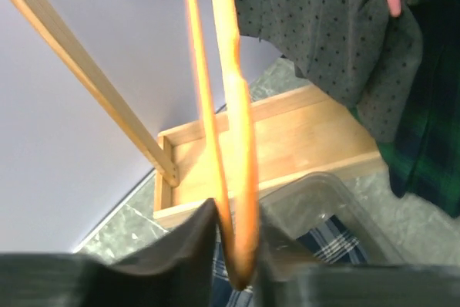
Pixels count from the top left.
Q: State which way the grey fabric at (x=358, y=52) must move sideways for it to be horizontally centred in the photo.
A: left
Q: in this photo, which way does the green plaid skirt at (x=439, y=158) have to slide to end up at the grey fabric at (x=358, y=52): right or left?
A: left
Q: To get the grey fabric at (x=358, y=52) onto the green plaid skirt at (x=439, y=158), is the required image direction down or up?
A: down
